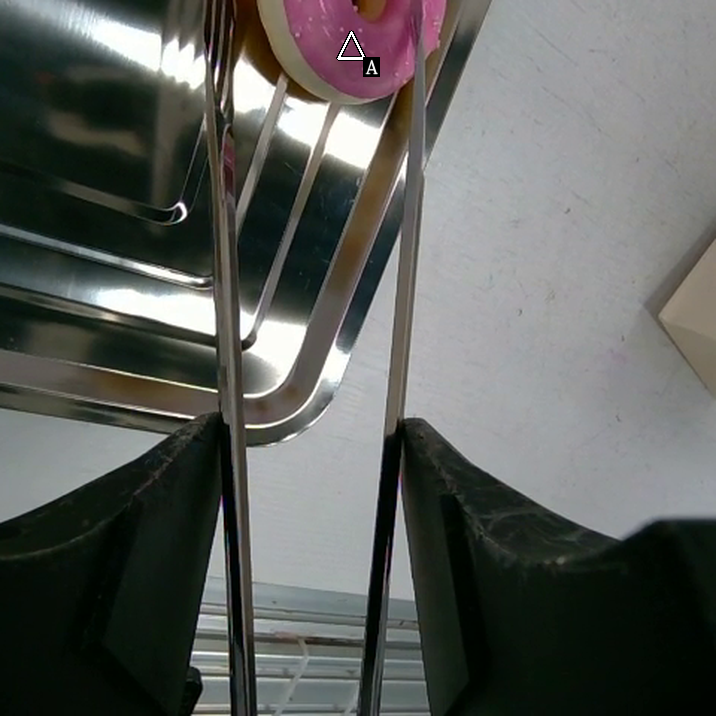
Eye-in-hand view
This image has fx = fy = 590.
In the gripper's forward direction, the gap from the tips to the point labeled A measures 13cm.
